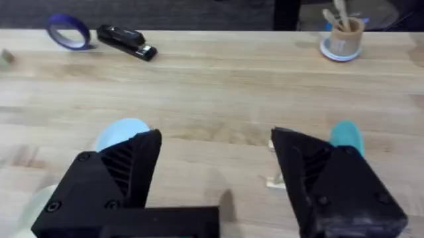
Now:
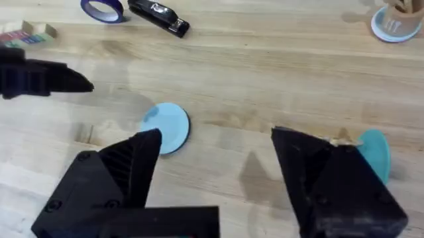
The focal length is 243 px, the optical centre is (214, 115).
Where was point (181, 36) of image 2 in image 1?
[148, 60]
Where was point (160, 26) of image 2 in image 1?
[127, 52]
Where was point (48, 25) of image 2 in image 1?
[5, 50]
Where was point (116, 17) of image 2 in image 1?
[83, 43]
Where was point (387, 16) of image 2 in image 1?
[332, 37]
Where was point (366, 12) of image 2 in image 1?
[315, 41]
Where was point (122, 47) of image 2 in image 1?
[85, 70]
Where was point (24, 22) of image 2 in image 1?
out of view
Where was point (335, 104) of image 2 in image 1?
[300, 113]
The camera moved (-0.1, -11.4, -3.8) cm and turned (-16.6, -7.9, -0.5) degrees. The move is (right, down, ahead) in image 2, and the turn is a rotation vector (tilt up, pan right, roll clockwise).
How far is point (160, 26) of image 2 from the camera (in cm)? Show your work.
Same point in image 1: (127, 52)
Lens distortion: small
Corrected for the turn = (127, 52) rotated by (16.6, 7.9, 0.5) degrees = (156, -28)
Parallax in y = -28 − 26 = -54 px
Pixels from centre = -28 − 115 = -143 px
Depth = (focal length × move down − pixels from centre × move ahead) ÷ parallax = (243 × (-11.4) − (-143) × (-3.8)) ÷ (-54) = (-2770.2 − 543.4) ÷ (-54) = -3313.6 ÷ (-54) = 61.4 cm
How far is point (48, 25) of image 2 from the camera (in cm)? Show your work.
Same point in image 1: (5, 50)
Lens distortion: small
Corrected for the turn = (5, 50) rotated by (16.6, 7.9, 0.5) degrees = (37, -24)
Parallax in y = -24 − 25 = -49 px
Pixels from centre = -24 − 115 = -139 px
Depth = (focal length × move down − pixels from centre × move ahead) ÷ parallax = (243 × (-11.4) − (-139) × (-3.8)) ÷ (-49) = (-2770.2 − 528.2) ÷ (-49) = -3298.4 ÷ (-49) = 67.3 cm
